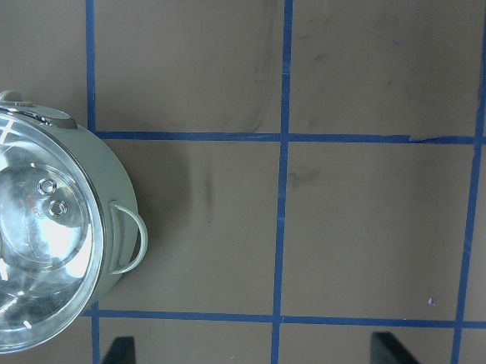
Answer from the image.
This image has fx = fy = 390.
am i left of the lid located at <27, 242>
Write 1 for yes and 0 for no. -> 0
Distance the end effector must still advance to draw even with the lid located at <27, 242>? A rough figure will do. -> 29 centimetres
